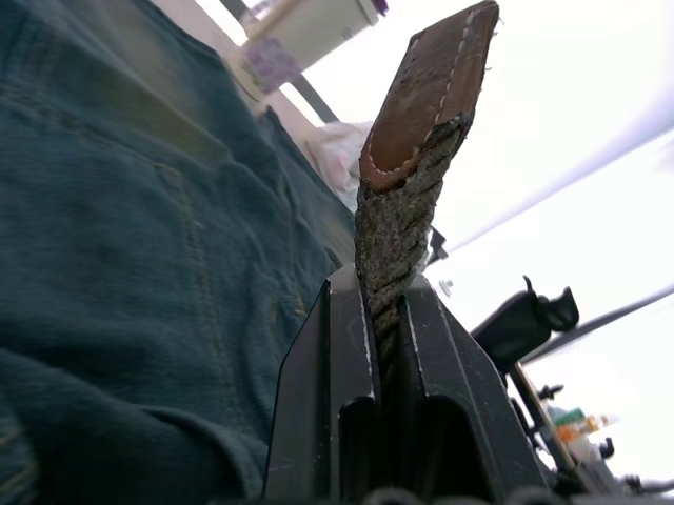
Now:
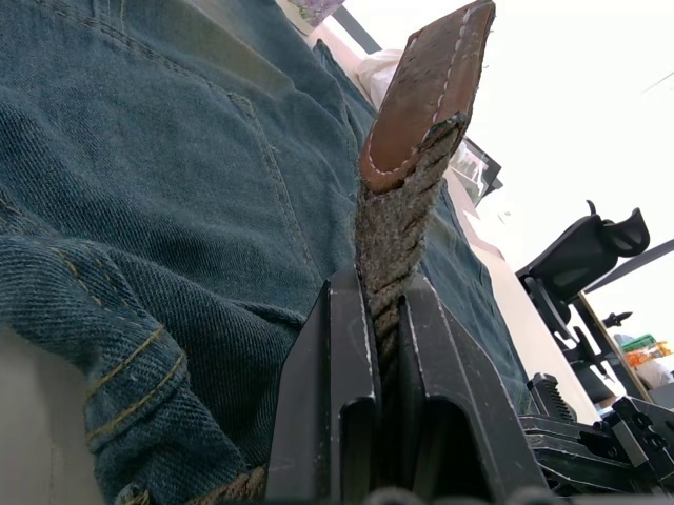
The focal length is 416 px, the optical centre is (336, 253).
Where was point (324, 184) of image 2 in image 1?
[248, 263]
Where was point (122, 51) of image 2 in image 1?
[34, 121]
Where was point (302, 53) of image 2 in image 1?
[245, 121]
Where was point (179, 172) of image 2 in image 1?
[77, 256]
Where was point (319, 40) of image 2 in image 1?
[269, 107]
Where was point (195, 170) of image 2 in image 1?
[97, 254]
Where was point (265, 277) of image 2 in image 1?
[162, 376]
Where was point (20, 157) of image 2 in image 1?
out of view
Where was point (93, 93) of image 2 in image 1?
out of view
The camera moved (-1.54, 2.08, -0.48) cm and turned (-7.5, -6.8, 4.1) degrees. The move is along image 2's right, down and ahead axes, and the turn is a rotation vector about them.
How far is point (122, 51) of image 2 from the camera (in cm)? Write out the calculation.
In image 1: (34, 121)
Lens distortion: small
Corrected for the turn = (34, 121) rotated by (7.5, 6.8, -4.1) degrees = (82, 91)
Shift in x = 82 - 122 = -40 px
Pixels from centre = 82 - 336 = -254 px
Depth = (focal length * move right - pixels from centre * move ahead) / shift = (416 * (-1.54) - (-254) * (-0.48)) / (-40) = (-640.64 - 121.92) / (-40) = -762.56 / (-40) = 19.1 cm
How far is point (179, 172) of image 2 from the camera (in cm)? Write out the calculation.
In image 1: (77, 256)
Lens distortion: small
Corrected for the turn = (77, 256) rotated by (7.5, 6.8, -4.1) degrees = (139, 219)
Shift in y = 219 - 172 = 47 px
Pixels from centre = 219 - 253 = -34 px
Depth = (focal length * move down - pixels from centre * move ahead) / shift = (416 * 2.08 - (-34) * (-0.48)) / 47 = (865.28 - 16.32) / 47 = 848.96 / 47 = 18.1 cm
